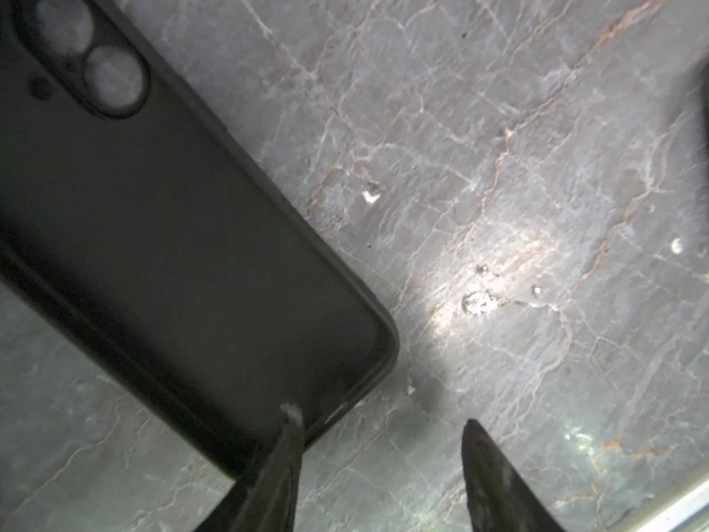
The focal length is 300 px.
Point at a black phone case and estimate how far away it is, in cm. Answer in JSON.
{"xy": [175, 231], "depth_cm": 9.5}
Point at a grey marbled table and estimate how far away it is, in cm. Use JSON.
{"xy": [543, 184], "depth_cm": 10.3}
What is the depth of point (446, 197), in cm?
10.0
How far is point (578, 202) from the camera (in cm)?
10.5
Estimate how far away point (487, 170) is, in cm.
10.0
